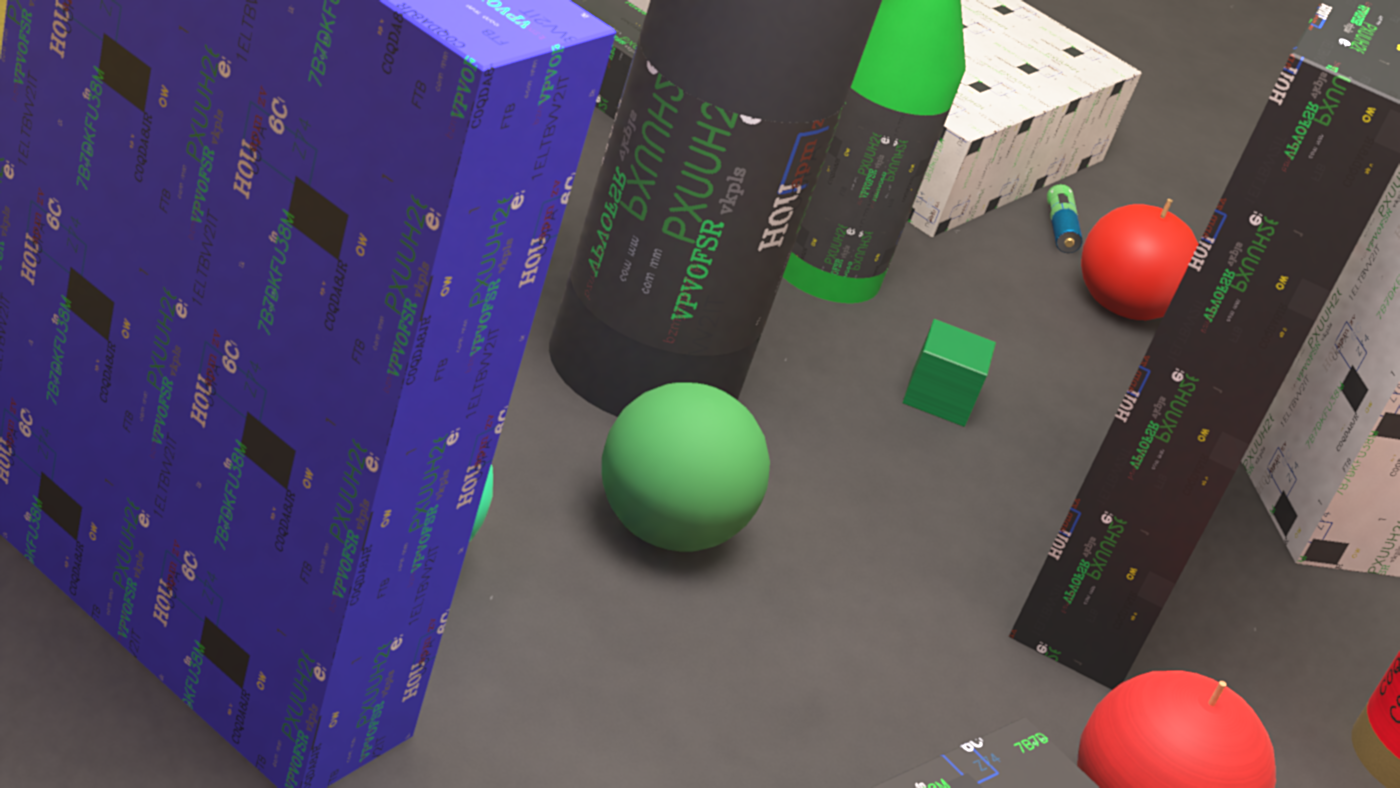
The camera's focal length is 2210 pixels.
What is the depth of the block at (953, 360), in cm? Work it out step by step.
Real size ≈ 4.1 cm
Edges: (933, 414), (965, 331)
Size in pixels = sqrt((965 - 933)^2 + (414 - 331)^2) = 89 px
Distance from the camera = focal length * real size / size in pixels = 2210 * 4.1 / 89 = 101.8 cm
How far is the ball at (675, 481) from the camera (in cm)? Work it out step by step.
Real size ≈ 6.5 cm
Edges: (639, 536), (732, 397)
Size in pixels = sqrt((732 - 639)^2 + (536 - 397)^2) = 167 px
Distance from the camera = focal length * real size / size in pixels = 2210 * 6.5 / 167 = 86.0 cm
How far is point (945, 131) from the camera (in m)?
1.130
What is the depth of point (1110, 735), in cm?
79.6
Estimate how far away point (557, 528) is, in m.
0.878
